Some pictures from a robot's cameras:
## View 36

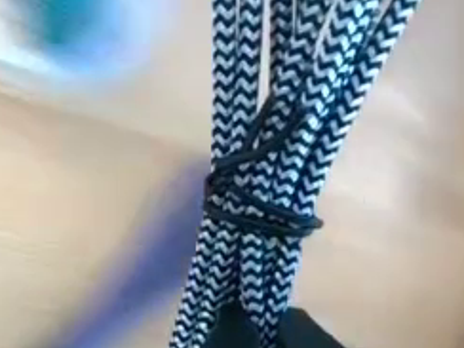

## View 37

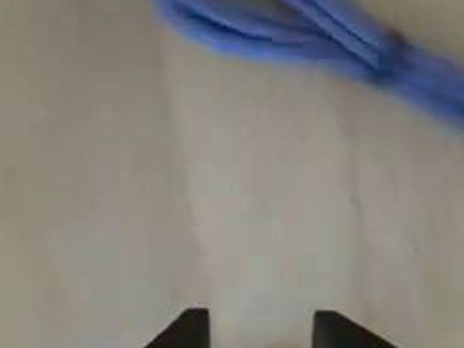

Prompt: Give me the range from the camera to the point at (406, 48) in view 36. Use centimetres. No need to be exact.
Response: Roughly 24 cm

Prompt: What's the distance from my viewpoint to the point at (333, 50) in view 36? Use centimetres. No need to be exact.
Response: Roughly 9 cm

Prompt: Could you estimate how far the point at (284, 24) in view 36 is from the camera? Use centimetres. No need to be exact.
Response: Roughly 9 cm

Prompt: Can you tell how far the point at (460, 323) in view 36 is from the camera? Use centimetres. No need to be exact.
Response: Roughly 23 cm

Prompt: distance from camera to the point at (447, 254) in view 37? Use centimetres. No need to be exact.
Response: Roughly 18 cm

